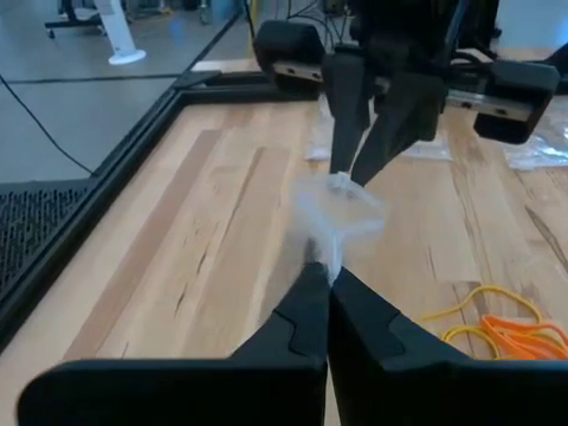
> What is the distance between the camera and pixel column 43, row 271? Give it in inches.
13.1 inches.
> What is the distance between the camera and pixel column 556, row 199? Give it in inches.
13.7 inches.
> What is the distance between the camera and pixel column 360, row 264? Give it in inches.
12.5 inches.
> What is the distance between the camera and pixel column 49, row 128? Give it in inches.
90.8 inches.
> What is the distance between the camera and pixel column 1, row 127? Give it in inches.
94.4 inches.
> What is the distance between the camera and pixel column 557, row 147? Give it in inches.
16.0 inches.
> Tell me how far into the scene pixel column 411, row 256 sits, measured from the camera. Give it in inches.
12.5 inches.
